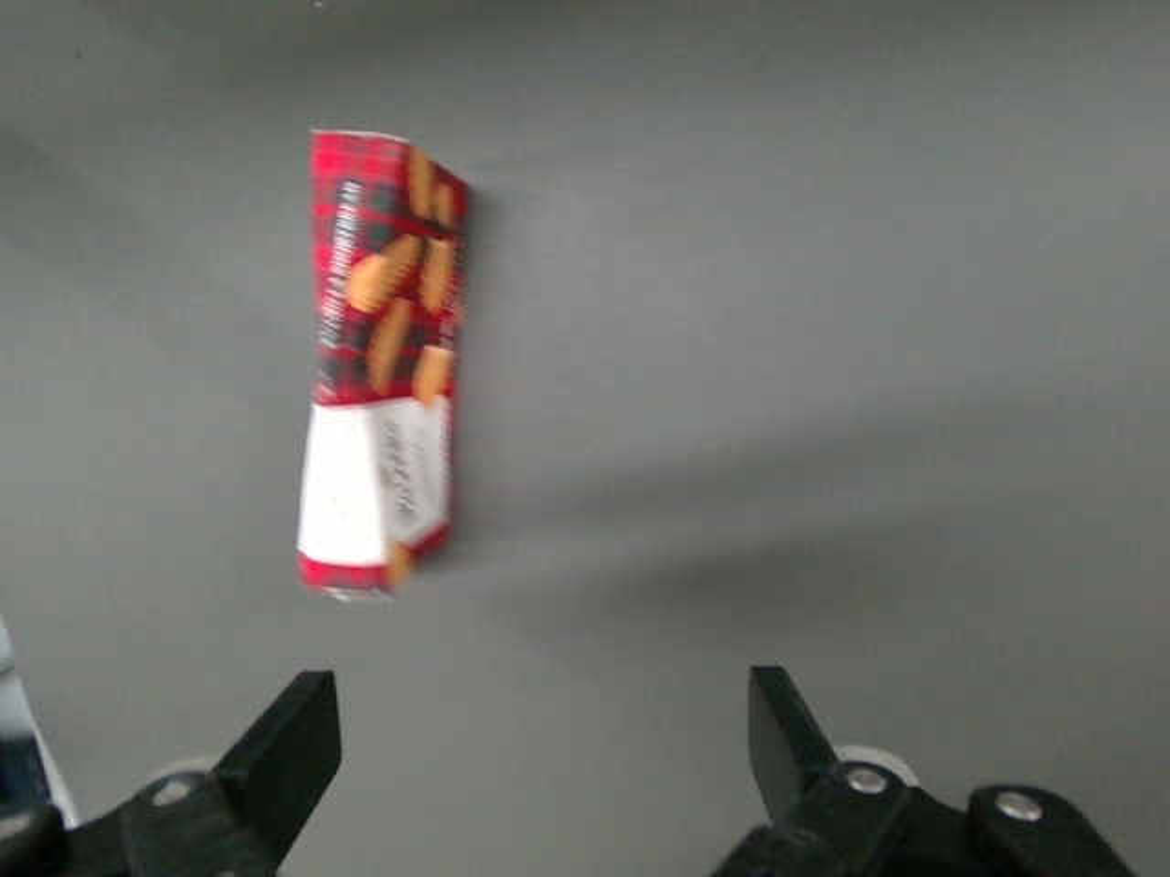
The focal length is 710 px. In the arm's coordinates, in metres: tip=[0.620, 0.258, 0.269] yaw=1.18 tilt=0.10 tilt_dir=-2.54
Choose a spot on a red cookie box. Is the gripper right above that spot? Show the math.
Red cookie box: at (381, 362)
Where the gripper would land: (604, 487)
Error right in the image ≈ -0.101 m
Error up in the image ≈ 0.074 m
Image right, in the arm's axes = (cos(yaw), sin(yaw)) = (cos(1.18), sin(1.18)) = (0.381, 0.925)
Image up, in the arm's axes = (-sin(yaw), cos(yaw)) = (-0.925, 0.381)
Move = error right × image right + error up × image up = -0.101 × (0.381, 0.925) + 0.074 × (-0.925, 0.381) = (-0.107, -0.065) m
Target = tip + move = (0.620, 0.258) + (-0.107, -0.065) = (0.513, 0.193) m
Length of the move = √((-0.107)² + (-0.065)²) = 0.125 m
Lined up (within 0.02 m)? 0.125 ≥ 0.02, so no
